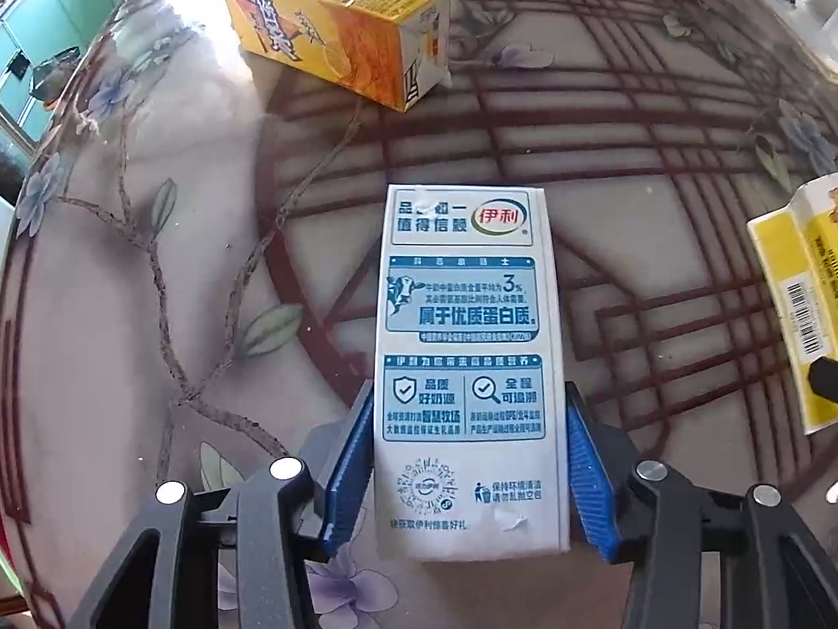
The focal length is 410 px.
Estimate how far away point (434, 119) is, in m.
0.181
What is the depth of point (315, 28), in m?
0.148
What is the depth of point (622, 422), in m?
0.142
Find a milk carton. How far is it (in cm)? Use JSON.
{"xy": [471, 465], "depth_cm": 9.6}
